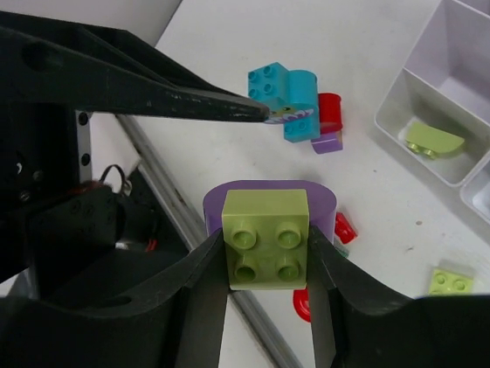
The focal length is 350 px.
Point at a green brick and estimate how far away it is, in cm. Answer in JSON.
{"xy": [445, 282], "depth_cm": 30.2}
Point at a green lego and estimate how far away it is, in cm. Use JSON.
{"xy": [265, 222], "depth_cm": 12.7}
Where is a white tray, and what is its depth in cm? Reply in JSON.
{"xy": [478, 78], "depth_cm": 32.2}
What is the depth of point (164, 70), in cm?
15.2
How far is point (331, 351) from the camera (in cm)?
7.4
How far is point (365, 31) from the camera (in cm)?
39.4
